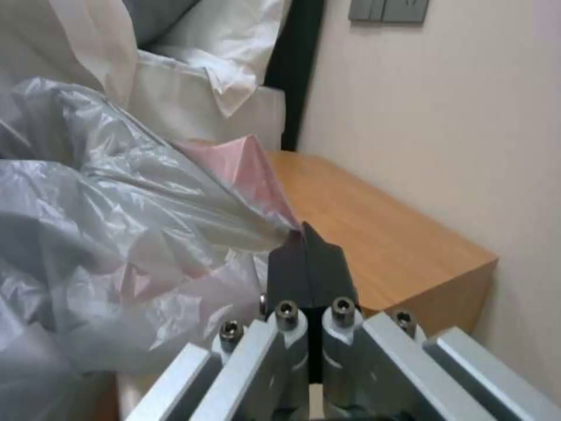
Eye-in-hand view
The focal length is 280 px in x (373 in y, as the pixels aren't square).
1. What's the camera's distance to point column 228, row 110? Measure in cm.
57.7 centimeters.
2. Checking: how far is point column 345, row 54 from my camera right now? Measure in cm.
63.8 centimeters or so.
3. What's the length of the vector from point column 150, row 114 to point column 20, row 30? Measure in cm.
approx 18.7 centimeters
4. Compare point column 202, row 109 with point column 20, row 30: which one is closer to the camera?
It looks like point column 20, row 30 is nearer.
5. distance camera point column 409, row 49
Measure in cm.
That's 52.4 centimeters.
